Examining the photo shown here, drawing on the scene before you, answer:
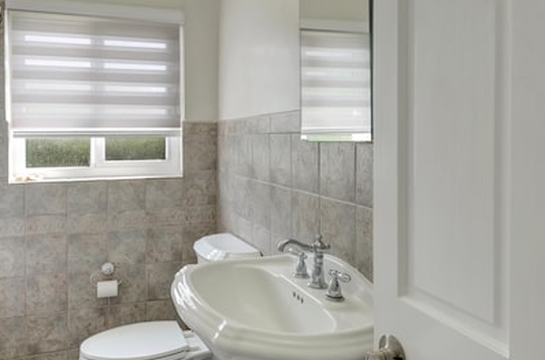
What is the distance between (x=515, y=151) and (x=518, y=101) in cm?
6

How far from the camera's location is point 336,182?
1.31 metres

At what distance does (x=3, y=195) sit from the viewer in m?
1.95

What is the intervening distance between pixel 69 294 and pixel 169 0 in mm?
1659

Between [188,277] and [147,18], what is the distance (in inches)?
60.2

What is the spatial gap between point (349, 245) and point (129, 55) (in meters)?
1.57

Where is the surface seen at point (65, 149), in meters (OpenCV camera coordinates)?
(-1.14, -0.16, 2.17)

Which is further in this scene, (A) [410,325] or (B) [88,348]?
(B) [88,348]

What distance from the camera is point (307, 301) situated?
1.22 metres

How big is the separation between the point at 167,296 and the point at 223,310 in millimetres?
1135

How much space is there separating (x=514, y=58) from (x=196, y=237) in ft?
6.58

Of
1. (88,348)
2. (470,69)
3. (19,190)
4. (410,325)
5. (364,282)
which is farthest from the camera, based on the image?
(19,190)

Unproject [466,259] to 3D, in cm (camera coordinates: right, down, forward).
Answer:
(27, 11, 64)

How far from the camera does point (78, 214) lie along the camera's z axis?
2.10 meters

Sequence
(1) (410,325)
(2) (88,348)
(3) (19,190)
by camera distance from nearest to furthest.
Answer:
(1) (410,325) → (2) (88,348) → (3) (19,190)

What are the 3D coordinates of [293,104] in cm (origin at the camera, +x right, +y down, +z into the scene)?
(7, -28, 154)

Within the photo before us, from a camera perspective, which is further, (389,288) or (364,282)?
(364,282)

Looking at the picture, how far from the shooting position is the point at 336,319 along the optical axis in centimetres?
109

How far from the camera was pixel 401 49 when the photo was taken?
723 mm

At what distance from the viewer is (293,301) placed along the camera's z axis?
4.17 ft

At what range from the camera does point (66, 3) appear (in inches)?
76.3

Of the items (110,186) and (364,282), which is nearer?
(364,282)

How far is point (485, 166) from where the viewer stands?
59 cm
